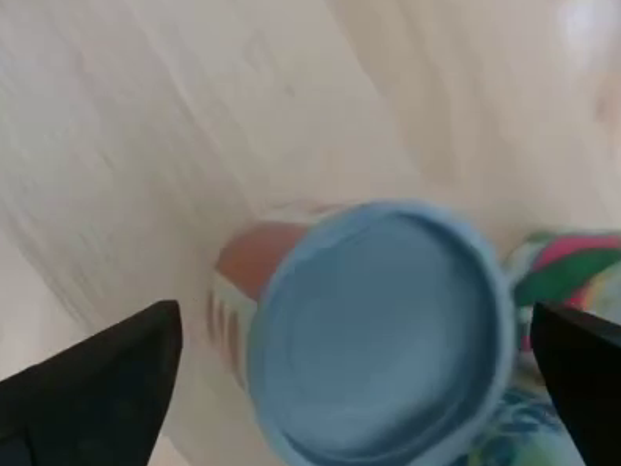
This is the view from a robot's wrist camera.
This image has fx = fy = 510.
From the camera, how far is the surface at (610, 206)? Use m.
About 0.208 m
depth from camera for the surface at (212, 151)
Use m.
About 0.155 m
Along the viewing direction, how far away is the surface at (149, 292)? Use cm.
About 15.2 cm
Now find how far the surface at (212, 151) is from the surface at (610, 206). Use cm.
About 16.4 cm
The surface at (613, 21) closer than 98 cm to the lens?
Yes
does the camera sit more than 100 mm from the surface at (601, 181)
Yes
